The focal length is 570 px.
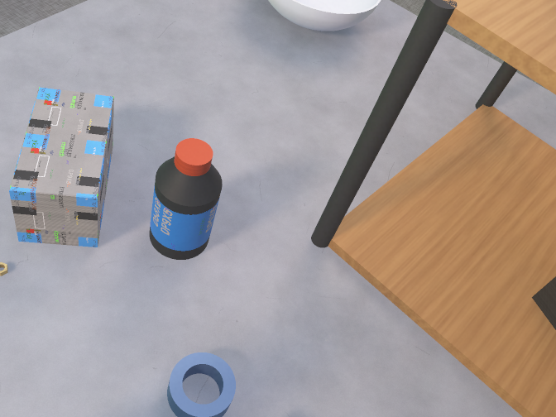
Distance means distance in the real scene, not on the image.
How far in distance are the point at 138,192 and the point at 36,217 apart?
0.372 feet

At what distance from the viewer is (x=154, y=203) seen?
0.49 m

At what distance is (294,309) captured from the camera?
1.711 ft

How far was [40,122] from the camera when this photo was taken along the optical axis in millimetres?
494

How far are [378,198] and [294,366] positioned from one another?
0.22 meters

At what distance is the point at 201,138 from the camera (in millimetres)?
630

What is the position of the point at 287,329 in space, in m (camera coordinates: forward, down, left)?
(0.507, 0.108, -0.008)

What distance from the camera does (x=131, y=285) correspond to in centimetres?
49.6

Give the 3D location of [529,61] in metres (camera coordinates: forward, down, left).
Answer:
(0.359, -0.091, -0.155)

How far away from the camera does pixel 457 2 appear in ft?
1.24

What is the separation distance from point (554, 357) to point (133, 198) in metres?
0.43

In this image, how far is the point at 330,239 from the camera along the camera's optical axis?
1.858ft

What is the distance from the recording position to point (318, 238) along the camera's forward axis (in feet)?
1.85

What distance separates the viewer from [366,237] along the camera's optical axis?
0.58 m

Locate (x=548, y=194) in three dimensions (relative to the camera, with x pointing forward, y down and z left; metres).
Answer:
(0.693, -0.017, -0.323)

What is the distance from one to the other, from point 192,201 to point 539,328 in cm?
35.9

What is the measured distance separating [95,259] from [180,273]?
7.7 centimetres
